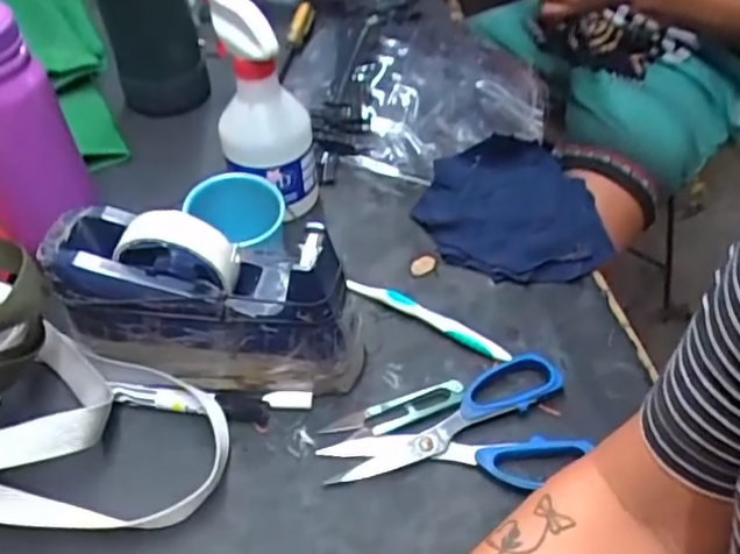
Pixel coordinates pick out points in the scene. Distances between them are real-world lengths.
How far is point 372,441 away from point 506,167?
314mm

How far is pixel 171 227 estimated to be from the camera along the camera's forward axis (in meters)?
0.432

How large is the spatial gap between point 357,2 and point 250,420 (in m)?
0.602

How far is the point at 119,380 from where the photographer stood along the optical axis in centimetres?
48.8

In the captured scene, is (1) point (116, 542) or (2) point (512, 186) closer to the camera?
(1) point (116, 542)

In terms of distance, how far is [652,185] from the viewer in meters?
0.956

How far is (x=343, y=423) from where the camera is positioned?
0.477 metres

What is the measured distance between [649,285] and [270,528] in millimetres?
1339

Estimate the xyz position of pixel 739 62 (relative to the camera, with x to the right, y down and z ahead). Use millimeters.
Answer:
(554, -322, 1021)

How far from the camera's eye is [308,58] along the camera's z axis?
2.567 feet

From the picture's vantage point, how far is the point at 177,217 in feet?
1.426

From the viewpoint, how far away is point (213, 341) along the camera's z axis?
459mm

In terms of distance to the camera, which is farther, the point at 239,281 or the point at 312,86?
the point at 312,86

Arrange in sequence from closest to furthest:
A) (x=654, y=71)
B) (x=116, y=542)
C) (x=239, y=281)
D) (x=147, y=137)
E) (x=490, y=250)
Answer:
1. (x=116, y=542)
2. (x=239, y=281)
3. (x=490, y=250)
4. (x=147, y=137)
5. (x=654, y=71)

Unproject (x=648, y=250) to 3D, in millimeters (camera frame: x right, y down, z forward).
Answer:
(589, -55, 1439)

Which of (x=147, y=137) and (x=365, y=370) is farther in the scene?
(x=147, y=137)

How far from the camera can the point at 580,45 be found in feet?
3.363

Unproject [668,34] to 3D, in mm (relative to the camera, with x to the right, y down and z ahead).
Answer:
(424, -344, 966)

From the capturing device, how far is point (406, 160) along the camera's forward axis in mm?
665

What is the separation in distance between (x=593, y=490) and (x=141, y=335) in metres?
0.302

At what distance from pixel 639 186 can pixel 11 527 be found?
2.766 feet

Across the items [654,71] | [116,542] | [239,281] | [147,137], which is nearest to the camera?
[116,542]

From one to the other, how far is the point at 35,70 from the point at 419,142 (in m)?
0.342
